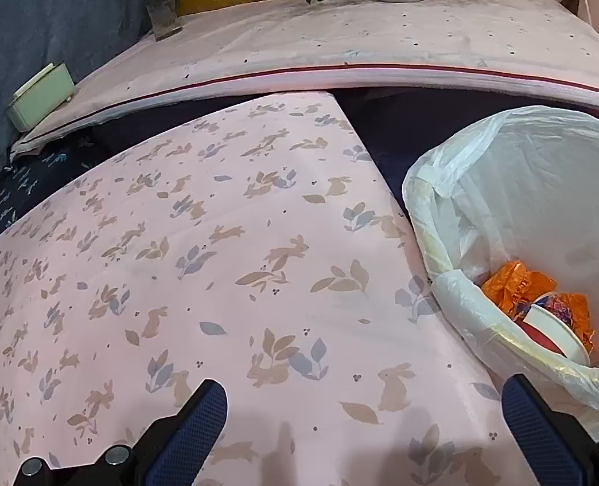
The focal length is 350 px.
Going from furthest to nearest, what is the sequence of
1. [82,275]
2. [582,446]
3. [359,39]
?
[359,39]
[82,275]
[582,446]

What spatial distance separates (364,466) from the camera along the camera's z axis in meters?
0.136

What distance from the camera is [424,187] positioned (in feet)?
0.716

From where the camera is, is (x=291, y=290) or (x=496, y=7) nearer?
(x=291, y=290)

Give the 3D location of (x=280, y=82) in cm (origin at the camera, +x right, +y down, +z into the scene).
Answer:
(-3.1, -20.4, 41.7)

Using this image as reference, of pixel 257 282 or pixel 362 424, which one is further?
pixel 257 282

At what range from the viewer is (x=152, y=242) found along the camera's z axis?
0.936 feet

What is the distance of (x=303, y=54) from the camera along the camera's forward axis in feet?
1.317

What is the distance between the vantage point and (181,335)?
0.697 ft

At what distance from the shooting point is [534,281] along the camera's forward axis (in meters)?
0.340

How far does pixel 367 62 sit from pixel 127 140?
0.639m

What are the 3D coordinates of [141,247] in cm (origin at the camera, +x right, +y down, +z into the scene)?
(-13.8, 0.1, 28.5)

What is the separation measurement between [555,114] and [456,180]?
0.130 meters

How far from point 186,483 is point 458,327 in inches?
5.65

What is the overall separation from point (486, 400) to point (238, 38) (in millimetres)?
681

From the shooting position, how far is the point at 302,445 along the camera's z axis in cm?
15.0

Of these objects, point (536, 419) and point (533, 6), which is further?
point (533, 6)

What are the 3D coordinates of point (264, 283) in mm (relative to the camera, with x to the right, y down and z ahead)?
(-22, 25, 222)

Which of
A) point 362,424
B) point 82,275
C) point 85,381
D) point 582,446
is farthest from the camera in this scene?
point 82,275

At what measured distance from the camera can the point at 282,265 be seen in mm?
229

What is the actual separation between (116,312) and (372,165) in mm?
236

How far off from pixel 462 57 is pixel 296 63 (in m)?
0.197

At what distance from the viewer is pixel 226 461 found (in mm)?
153
